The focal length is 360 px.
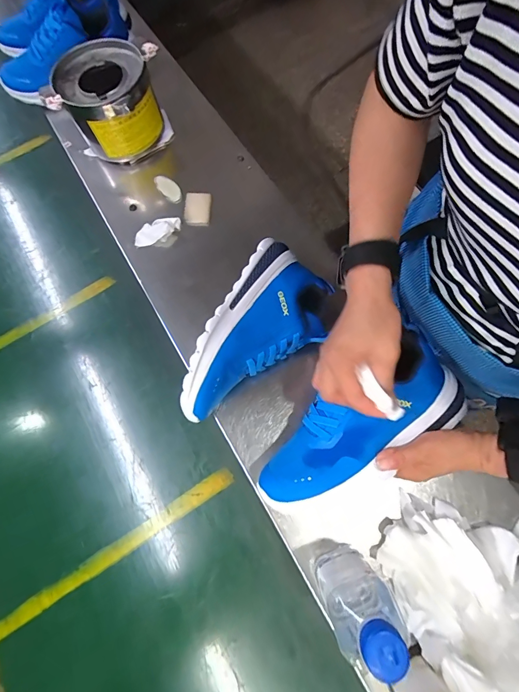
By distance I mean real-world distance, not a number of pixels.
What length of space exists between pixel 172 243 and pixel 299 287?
238mm

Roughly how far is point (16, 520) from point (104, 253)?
401mm

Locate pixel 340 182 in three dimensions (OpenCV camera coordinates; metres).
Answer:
(0.308, -0.627, 1.326)

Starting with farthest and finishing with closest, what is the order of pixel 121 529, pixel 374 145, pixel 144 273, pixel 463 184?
pixel 144 273
pixel 121 529
pixel 374 145
pixel 463 184

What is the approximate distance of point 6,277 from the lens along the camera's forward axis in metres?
0.561

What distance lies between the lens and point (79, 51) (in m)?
0.509

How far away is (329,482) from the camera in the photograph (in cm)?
36.7

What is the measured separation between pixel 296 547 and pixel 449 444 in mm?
209

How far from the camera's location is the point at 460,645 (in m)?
0.383

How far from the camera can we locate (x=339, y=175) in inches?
53.07

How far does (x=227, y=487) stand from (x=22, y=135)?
2.429 feet

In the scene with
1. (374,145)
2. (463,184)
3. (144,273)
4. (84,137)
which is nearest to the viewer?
(463,184)

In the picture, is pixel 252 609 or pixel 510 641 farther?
pixel 252 609

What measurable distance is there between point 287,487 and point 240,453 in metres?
0.098

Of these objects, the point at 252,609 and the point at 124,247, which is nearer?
the point at 252,609

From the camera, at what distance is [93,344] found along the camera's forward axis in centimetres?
52.8

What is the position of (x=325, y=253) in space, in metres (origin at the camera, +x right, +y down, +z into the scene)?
(0.235, -0.335, 1.264)

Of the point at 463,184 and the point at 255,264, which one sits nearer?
the point at 463,184

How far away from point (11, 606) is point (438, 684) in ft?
1.564

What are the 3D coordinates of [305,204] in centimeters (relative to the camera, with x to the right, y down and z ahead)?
(18.0, -56.0, 137.0)

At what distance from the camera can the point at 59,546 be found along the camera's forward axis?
0.460 meters

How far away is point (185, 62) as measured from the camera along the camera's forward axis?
58.00 inches

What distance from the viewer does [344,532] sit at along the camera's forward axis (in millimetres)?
641
